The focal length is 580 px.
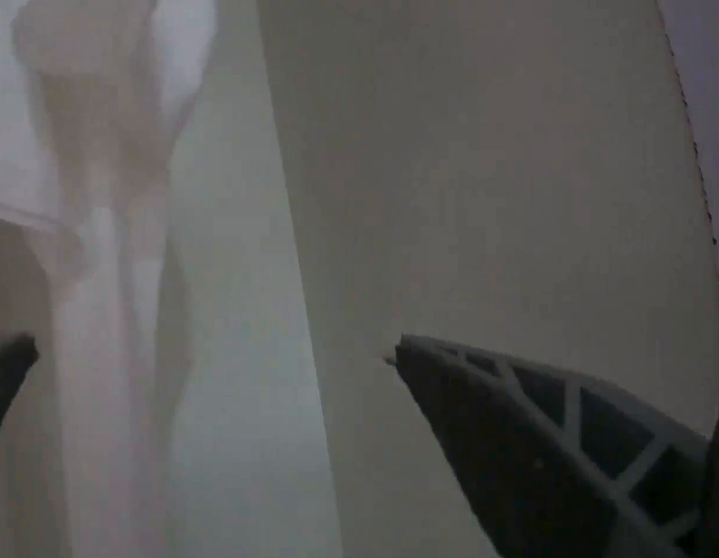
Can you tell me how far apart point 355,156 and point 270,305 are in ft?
0.884

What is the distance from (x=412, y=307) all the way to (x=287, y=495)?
1.230ft

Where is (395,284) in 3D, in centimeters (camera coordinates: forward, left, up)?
(50.1, -3.2, -0.5)

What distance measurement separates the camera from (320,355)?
2.317 ft

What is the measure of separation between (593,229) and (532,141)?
0.058 metres

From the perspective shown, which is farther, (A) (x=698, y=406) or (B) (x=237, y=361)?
(B) (x=237, y=361)

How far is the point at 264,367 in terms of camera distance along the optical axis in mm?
716

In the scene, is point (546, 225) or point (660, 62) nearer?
point (660, 62)

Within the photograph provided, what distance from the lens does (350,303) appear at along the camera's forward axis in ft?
1.944

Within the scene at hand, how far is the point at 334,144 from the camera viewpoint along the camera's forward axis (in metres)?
0.550

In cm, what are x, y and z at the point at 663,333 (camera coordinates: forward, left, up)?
(27.0, -13.4, -2.5)

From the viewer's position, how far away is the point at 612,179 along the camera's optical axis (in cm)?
27.6

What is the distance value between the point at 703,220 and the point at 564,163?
0.260 feet

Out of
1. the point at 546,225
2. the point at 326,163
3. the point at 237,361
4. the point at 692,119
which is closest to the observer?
the point at 692,119

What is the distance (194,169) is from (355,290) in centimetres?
25.8

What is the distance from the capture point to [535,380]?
99 millimetres

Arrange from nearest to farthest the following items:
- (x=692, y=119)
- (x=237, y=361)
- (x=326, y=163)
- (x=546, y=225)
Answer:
(x=692, y=119)
(x=546, y=225)
(x=326, y=163)
(x=237, y=361)

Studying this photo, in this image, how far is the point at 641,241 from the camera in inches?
10.66

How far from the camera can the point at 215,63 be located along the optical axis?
675 millimetres

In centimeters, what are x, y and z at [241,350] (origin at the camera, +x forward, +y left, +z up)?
(70.4, 13.8, -9.0)

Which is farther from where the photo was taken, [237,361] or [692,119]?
[237,361]

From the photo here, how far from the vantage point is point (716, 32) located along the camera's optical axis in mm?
209

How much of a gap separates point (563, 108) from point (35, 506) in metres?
0.664
